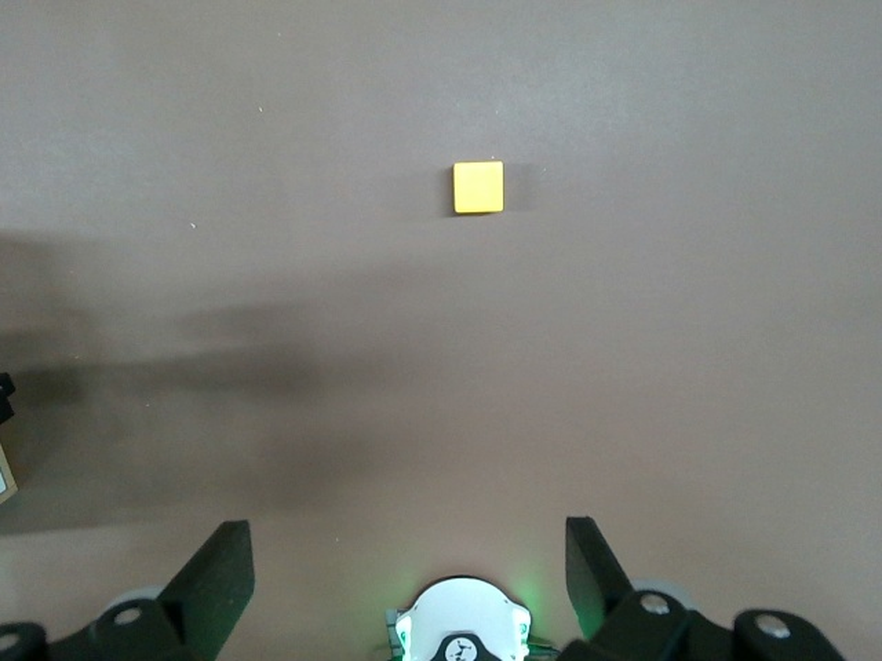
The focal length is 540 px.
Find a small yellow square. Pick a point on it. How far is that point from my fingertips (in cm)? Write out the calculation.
Where the fingertips would meet: at (409, 526), depth ≈ 16.4 cm
Small yellow square: at (476, 179), depth ≈ 57.1 cm
Ahead = object depth − fingertip depth = 57.1 − 16.4 = 40.7 cm
Right of the fingertips ≈ 4.5 cm
Down from the fingertips ≈ -22.4 cm
Distance = √(ahead² + right² + down²) = √(40.7² + 4.5² + (-22.4)²) = 46.7 cm
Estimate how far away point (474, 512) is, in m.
0.71
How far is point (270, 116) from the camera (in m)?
0.57
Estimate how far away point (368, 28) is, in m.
0.55
